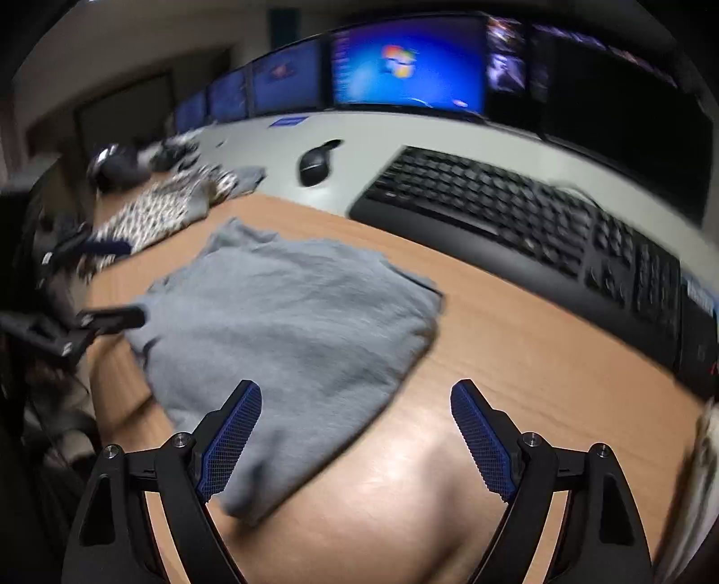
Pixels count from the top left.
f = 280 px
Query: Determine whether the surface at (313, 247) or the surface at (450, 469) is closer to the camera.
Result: the surface at (450, 469)
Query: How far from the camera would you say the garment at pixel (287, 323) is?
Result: 7.3 in
